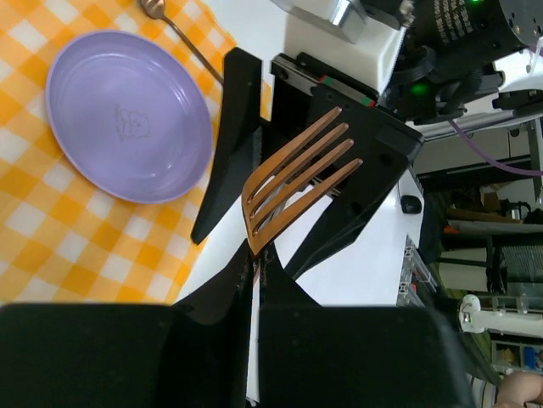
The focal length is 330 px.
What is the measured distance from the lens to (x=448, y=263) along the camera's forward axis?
297.0 centimetres

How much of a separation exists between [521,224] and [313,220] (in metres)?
3.43

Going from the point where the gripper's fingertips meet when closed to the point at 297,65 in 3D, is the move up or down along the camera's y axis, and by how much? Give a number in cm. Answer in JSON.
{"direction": "up", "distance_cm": 9.5}

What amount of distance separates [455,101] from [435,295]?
96.3 centimetres

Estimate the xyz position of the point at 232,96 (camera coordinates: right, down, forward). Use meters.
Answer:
(-0.022, -0.062, 0.188)

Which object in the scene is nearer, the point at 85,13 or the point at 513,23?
the point at 513,23

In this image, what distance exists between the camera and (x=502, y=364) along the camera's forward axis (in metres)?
3.35

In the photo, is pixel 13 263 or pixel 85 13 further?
pixel 85 13

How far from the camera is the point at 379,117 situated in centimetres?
16.4

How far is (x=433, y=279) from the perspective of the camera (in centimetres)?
106.2

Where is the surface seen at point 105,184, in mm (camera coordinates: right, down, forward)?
(-176, -24, 352)

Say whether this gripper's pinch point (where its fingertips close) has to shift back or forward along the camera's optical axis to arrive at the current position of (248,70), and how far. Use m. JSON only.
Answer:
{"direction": "forward", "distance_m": 0.026}

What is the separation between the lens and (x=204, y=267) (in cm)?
45.5

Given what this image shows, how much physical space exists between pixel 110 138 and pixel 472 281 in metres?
3.26

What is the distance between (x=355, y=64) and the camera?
0.547 ft

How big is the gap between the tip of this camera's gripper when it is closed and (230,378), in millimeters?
89

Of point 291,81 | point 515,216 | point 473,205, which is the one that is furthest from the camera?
point 473,205

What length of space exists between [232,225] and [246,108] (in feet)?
1.08

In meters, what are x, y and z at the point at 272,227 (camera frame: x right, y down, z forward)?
(0.000, 0.008, 0.128)

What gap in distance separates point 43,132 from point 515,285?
12.967 feet

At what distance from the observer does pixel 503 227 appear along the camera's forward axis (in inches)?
127.93

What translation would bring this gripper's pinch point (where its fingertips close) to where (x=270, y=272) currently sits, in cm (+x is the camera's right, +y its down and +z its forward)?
(0.6, 0.4, -4.6)

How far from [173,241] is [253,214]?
285mm

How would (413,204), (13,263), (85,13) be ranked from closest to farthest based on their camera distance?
1. (13,263)
2. (85,13)
3. (413,204)

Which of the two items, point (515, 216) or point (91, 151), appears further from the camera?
point (515, 216)

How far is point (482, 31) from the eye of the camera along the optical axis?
0.17 meters

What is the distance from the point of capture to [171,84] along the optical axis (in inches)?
17.18
